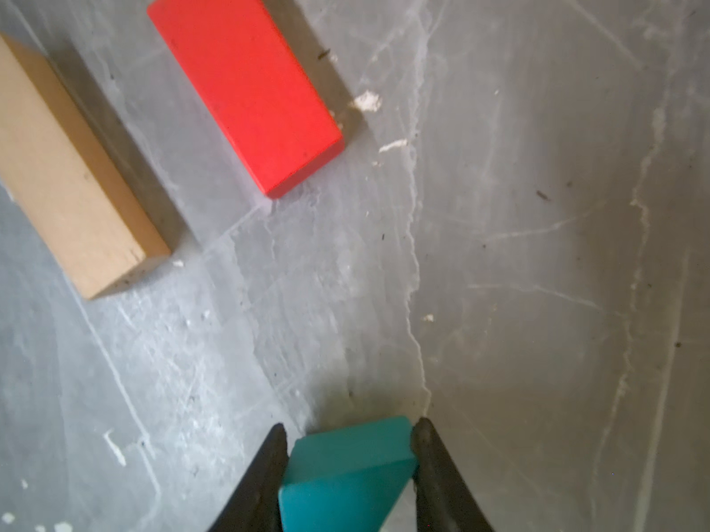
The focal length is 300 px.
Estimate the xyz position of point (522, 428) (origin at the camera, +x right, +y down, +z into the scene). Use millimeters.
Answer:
(64, 59, 119)

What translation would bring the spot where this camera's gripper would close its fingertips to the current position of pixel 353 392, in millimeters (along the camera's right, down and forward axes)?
(5, -6, 18)

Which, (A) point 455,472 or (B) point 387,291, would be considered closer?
(A) point 455,472

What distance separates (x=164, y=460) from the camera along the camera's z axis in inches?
4.31

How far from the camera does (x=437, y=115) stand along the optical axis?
10.9cm

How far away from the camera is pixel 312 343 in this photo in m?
0.11

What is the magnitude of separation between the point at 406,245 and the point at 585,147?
0.239 feet

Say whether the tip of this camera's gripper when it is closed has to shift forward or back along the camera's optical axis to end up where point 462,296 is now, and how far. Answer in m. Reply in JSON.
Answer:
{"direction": "forward", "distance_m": 0.019}

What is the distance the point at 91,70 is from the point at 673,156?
0.21 meters

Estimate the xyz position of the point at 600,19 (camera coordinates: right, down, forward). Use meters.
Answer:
(0.087, -0.082, 0.111)

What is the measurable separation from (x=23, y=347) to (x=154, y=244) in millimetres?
65

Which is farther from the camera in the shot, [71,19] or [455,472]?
[71,19]

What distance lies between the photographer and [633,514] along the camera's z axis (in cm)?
12.5

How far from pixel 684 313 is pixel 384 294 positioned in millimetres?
115

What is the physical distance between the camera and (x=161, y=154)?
0.10 metres

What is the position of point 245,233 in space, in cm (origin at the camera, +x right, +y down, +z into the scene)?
(-4.0, -1.1, 10.7)

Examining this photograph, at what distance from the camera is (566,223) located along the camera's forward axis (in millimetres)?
115

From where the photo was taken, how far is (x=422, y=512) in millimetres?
83

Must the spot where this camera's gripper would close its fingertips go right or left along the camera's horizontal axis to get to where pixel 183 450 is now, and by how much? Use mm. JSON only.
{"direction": "left", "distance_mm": 60}

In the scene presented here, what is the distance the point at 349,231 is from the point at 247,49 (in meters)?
0.06

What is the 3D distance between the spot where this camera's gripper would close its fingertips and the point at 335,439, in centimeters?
0.7

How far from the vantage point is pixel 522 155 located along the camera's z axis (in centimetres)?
11.2

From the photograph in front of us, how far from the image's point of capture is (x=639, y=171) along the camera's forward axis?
116 mm
